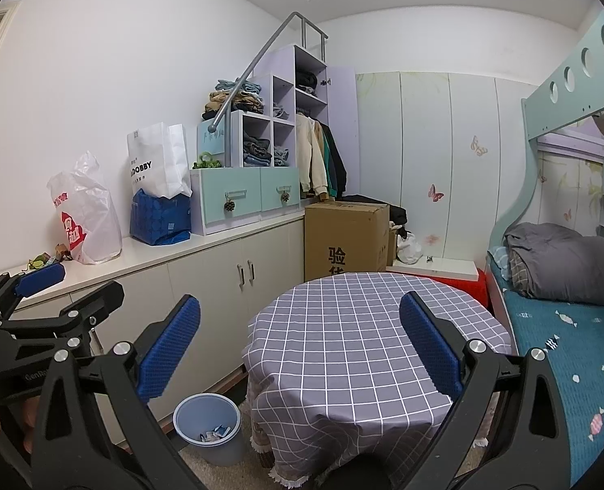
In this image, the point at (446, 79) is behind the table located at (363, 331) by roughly 85.2 centimeters.
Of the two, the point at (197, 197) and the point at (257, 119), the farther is the point at (257, 119).
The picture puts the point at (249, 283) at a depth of 116.6 centimeters.
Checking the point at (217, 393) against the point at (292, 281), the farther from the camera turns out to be the point at (292, 281).
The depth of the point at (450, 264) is 160.6 centimeters.
